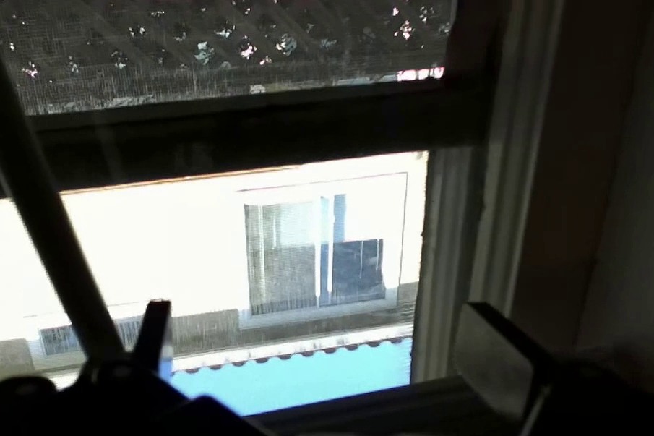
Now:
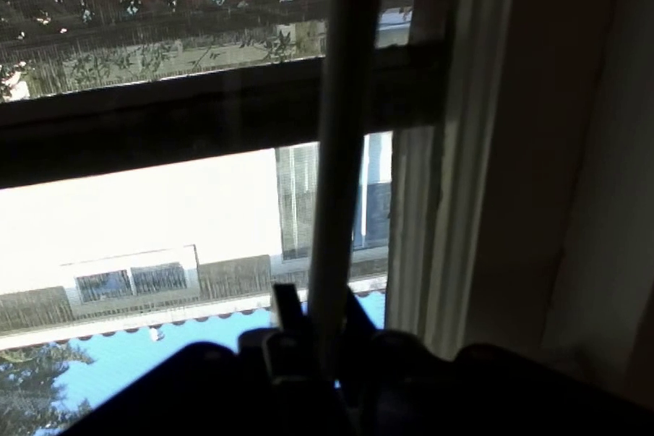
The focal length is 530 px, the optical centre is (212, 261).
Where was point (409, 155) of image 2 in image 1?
[445, 174]
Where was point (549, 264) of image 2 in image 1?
[583, 272]
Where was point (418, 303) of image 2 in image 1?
[452, 316]
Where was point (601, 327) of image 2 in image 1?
[640, 327]
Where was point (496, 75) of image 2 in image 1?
[543, 93]
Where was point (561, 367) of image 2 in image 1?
[606, 365]
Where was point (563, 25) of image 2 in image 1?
[600, 52]
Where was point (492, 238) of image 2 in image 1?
[535, 245]
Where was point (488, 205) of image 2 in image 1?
[532, 213]
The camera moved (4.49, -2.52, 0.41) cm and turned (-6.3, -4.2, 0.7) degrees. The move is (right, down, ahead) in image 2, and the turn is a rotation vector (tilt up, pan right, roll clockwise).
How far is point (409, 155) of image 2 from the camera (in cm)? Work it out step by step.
Same point in image 1: (445, 174)
Lens distortion: small
With the camera's turn undone = (445, 174) rotated by (6.3, 4.2, -0.7) degrees = (498, 105)
Shift in x = 498 − 409 = 89 px
Pixels from centre = 498 − 212 = 286 px
Depth = (focal length × move right − pixels from centre × move ahead) ÷ shift = (530 × 4.49 − 286 × 0.41) ÷ 89 = (2379.7 − 117.26) ÷ 89 = 2262.44 ÷ 89 = 25.4 cm
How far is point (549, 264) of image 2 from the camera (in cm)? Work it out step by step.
Same point in image 1: (583, 272)
Lens distortion: small
With the camera's turn undone = (583, 272) rotated by (6.3, 4.2, -0.7) degrees = (646, 207)
Shift in x = 646 − 549 = 97 px
Pixels from centre = 646 − 212 = 434 px
Depth = (focal length × move right − pixels from centre × move ahead) ÷ shift = (530 × 4.49 − 434 × 0.41) ÷ 97 = (2379.7 − 177.94) ÷ 97 = 2201.76 ÷ 97 = 22.7 cm
